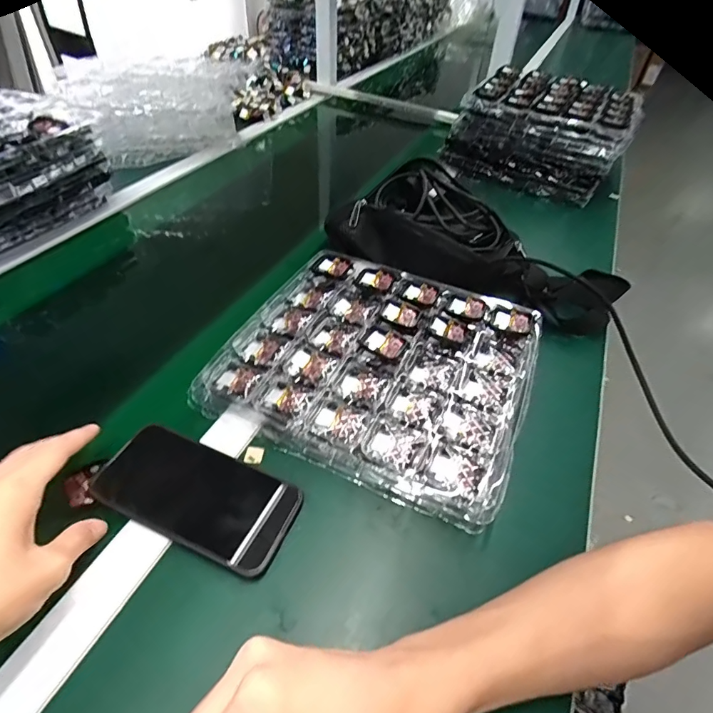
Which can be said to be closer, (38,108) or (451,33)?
(38,108)

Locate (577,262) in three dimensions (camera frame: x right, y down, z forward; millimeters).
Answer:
(455, -194, 915)

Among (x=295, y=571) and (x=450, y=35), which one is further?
(x=450, y=35)

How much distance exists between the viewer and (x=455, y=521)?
363 mm

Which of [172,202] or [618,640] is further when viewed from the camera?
[172,202]

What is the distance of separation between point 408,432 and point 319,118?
3.827 ft

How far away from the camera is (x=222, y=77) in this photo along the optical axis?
2.798 ft

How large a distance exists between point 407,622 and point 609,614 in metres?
0.131

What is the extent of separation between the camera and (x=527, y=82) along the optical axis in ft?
3.009

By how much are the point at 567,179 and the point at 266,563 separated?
2.506 ft

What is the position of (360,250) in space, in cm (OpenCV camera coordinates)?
(0.5, -14.7, 61.7)

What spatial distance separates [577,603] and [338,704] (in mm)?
164

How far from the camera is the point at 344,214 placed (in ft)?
1.966

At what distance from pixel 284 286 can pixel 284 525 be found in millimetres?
273

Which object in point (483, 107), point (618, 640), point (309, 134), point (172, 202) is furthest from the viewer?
point (309, 134)

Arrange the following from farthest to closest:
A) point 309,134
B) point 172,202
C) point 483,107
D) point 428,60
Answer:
point 428,60 > point 309,134 > point 172,202 > point 483,107

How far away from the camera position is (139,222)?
3.000 ft

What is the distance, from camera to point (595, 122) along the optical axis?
75.4 cm

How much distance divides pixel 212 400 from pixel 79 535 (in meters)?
0.147

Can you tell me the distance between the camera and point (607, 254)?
858mm

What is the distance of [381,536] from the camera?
14.01 inches

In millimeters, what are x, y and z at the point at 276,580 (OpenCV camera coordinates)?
(-60, 166, 329)

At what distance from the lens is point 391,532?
0.357 m
